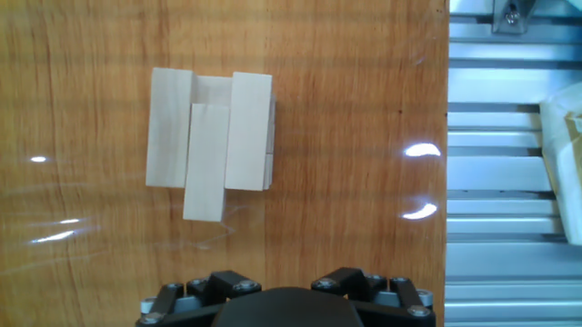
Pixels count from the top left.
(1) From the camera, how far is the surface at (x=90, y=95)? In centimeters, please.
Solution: Roughly 35.7 cm
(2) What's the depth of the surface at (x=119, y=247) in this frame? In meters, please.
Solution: Roughly 0.363 m
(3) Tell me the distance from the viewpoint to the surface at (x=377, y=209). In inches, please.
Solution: Roughly 14.5 in
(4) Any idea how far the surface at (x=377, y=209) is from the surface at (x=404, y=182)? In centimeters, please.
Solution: Roughly 3.4 cm
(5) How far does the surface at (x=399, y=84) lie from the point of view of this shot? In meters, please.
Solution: Roughly 0.363 m
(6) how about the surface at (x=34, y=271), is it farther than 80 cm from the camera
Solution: No
